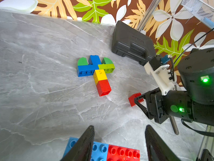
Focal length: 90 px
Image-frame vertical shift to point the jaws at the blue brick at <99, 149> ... Down
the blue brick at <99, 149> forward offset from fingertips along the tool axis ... 1.9 cm
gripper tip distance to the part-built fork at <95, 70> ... 22.9 cm
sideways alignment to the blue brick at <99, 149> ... 3.3 cm left
